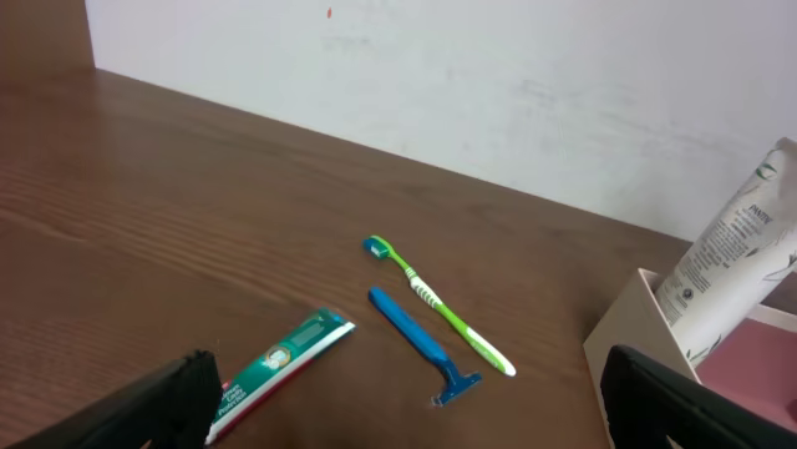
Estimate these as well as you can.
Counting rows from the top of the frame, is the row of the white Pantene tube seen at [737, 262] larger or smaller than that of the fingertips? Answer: smaller
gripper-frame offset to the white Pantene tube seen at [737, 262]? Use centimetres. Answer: right 21; down 6; forward 15
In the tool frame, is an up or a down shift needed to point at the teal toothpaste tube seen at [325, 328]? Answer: down
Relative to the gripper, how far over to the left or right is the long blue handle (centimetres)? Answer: right 2
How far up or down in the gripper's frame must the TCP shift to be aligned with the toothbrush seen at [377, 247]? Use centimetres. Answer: down 12
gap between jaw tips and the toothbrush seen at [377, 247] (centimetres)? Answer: 30
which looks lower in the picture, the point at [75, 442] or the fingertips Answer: the point at [75, 442]
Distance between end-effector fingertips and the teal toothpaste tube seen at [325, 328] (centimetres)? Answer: 21
